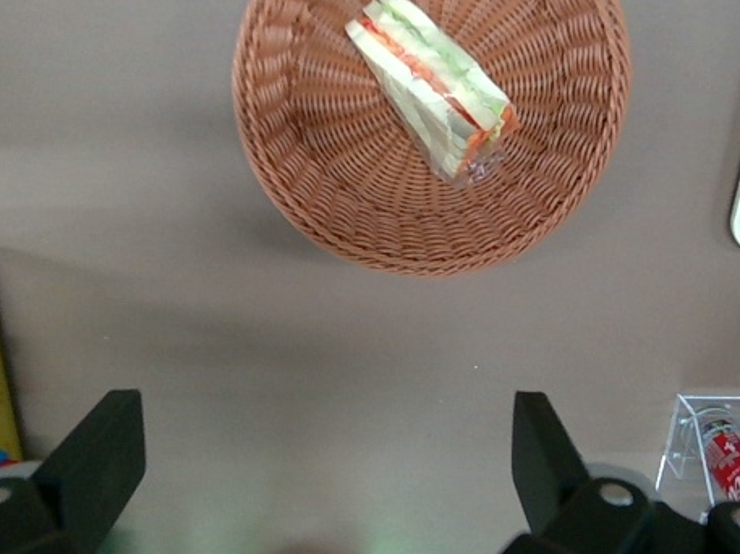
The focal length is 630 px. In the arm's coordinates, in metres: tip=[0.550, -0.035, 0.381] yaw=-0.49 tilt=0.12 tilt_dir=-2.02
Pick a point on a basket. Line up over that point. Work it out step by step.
Basket: pixel (327, 175)
Going straight down, the gripper lands at: (360, 138)
Error right in the image ≈ -0.028 m
Error up in the image ≈ -0.033 m
Image right, in the arm's axes = (cos(yaw), sin(yaw)) = (cos(-0.49), sin(-0.49)) = (0.882, -0.471)
Image up, in the arm's axes = (-sin(yaw), cos(yaw)) = (0.471, 0.882)
Move = error right × image right + error up × image up = -0.028 × (0.882, -0.471) + (-0.033) × (0.471, 0.882) = (-0.040, -0.016) m
Goal = tip + move = (0.550, -0.035) + (-0.040, -0.016) = (0.510, -0.051) m
Length of the move = √((-0.040)² + (-0.016)²) = 0.043 m
Lined up before moving (within 0.02 m)? 0.043 ≥ 0.02, so no
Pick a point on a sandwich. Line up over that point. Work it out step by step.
Sandwich: pixel (429, 107)
Going straight down, the gripper lands at: (360, 138)
Error right in the image ≈ 0.048 m
Error up in the image ≈ 0.037 m
Image right, in the arm's axes = (cos(yaw), sin(yaw)) = (cos(-0.49), sin(-0.49)) = (0.882, -0.471)
Image up, in the arm's axes = (-sin(yaw), cos(yaw)) = (0.471, 0.882)
Move = error right × image right + error up × image up = 0.048 × (0.882, -0.471) + 0.037 × (0.471, 0.882) = (0.060, 0.010) m
Goal = tip + move = (0.550, -0.035) + (0.060, 0.010) = (0.610, -0.025) m
Length of the move = √(0.060² + 0.010²) = 0.061 m
Lined up before moving (within 0.02 m)? 0.061 ≥ 0.02, so no
